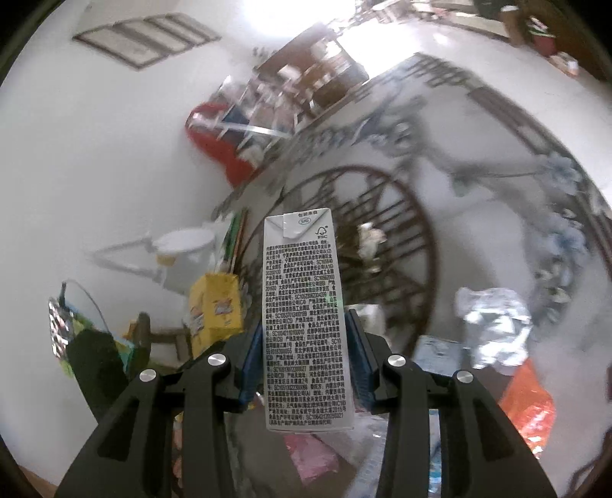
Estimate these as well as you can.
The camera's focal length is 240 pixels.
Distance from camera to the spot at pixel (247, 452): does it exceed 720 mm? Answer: no
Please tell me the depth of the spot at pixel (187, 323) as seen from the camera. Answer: 534 mm
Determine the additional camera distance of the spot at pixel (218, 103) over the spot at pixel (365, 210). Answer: 730 mm
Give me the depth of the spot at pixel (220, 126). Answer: 913 mm
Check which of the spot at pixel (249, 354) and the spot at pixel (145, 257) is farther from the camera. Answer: the spot at pixel (145, 257)
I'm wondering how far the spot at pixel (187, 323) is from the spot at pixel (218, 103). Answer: 1179 mm
